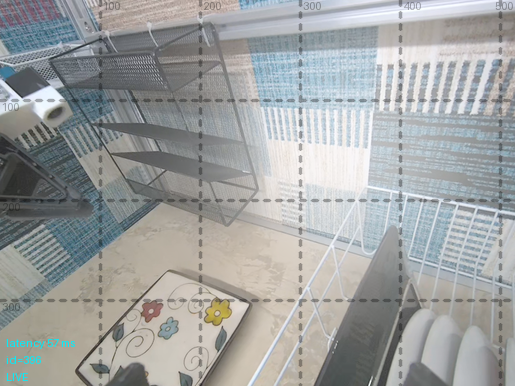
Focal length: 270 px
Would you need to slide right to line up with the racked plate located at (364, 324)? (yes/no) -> Yes
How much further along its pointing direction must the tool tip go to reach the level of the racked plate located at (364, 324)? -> 9.7 centimeters
